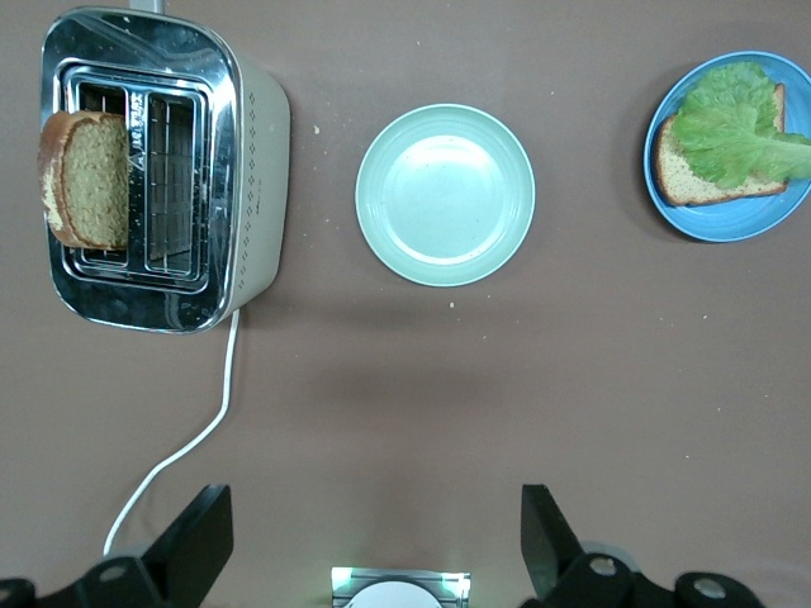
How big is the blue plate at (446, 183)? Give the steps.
True size ≈ 19.8 cm
Opposite edges: (445, 104), (445, 285)
Apparent size = 285 - 104 = 181 px
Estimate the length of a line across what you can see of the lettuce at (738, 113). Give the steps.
True size ≈ 11.8 cm
Opposite edges: (733, 64), (746, 176)
Apparent size = √((746 - 733)² + (176 - 64)²) = 113 px
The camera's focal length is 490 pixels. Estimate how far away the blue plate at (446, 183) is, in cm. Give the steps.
Depth = focal length × true size / apparent size = 490 × 19.8 / 181 = 53.6 cm
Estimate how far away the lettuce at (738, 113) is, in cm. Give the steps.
Depth = focal length × true size / apparent size = 490 × 11.8 / 113 = 51.2 cm
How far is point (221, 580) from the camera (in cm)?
70.0
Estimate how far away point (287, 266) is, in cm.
58.8
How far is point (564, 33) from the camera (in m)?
0.527
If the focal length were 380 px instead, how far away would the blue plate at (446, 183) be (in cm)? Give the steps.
Depth = focal length × true size / apparent size = 380 × 19.8 / 181 = 41.6 cm
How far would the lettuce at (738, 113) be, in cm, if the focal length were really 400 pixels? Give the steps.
Depth = focal length × true size / apparent size = 400 × 11.8 / 113 = 41.8 cm
